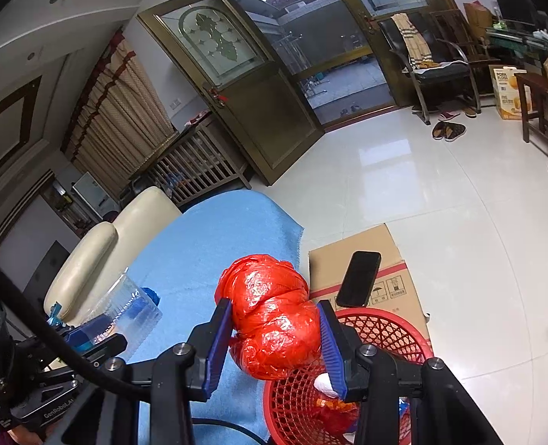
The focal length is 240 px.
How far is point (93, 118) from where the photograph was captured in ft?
8.728

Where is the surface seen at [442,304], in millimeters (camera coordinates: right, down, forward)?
(645, 298, 693)

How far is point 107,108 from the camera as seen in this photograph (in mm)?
2545

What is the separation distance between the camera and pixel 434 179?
114.9 centimetres

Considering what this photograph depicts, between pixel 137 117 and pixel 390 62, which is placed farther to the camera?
pixel 137 117

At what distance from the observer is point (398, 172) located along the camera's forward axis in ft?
4.514

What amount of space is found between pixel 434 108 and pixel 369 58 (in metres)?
0.866

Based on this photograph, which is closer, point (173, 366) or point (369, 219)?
point (173, 366)

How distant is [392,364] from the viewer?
62 mm

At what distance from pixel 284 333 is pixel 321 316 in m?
0.021

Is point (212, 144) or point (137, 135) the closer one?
point (212, 144)

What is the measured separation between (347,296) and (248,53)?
7.352 feet

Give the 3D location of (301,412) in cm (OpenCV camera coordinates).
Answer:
(4.7, 30.9, 29.2)

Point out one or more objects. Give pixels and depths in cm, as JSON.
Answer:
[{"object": "red bag", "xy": [272, 317], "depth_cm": 9.9}]

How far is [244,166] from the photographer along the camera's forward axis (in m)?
2.368

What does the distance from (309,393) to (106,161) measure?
14.324 ft

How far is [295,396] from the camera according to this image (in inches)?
12.23

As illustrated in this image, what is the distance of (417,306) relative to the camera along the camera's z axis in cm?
38.3
